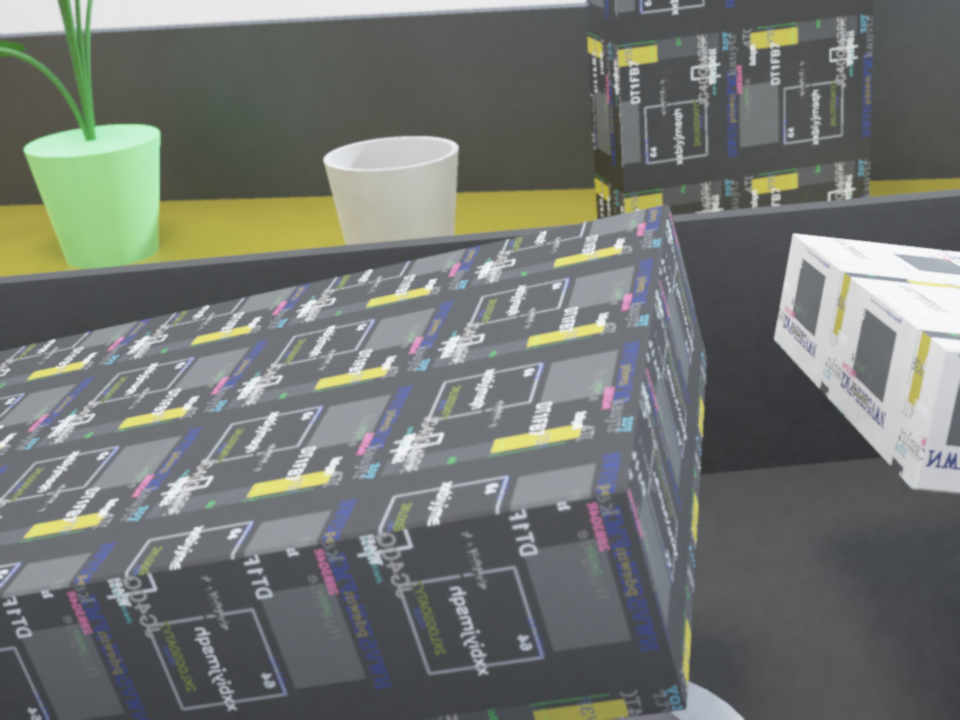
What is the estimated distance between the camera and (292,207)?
1.131m

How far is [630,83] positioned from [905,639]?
44.3 cm

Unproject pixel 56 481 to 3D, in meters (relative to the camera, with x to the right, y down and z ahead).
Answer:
(-0.115, 0.033, 0.396)

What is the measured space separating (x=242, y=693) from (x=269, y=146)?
0.850 meters

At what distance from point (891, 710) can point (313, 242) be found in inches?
25.39

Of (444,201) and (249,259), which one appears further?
(444,201)

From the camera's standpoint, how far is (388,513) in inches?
12.63

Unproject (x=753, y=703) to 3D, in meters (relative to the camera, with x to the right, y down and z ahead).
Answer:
(0.091, 0.115, 0.489)

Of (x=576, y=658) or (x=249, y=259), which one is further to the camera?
(x=249, y=259)

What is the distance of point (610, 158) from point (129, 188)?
0.335 m

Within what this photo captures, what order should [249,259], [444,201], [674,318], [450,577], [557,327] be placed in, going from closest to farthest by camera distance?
[450,577], [557,327], [674,318], [249,259], [444,201]

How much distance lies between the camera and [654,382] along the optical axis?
367 millimetres

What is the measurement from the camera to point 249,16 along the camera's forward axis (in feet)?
10.686

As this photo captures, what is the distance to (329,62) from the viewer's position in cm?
111.1

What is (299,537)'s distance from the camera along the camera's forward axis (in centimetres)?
32.2

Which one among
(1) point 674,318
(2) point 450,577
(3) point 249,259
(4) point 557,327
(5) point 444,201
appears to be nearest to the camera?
(2) point 450,577

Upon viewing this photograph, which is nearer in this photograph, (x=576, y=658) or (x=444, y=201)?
(x=576, y=658)

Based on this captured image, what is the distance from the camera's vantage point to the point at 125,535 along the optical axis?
350mm

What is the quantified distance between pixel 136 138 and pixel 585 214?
31.9cm

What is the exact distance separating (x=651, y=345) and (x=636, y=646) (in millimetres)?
89

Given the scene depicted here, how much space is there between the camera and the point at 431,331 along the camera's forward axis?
16.65 inches

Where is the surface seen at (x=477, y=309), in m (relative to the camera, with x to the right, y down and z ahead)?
(-0.001, -0.015, 0.429)

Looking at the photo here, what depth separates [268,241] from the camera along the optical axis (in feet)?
3.445
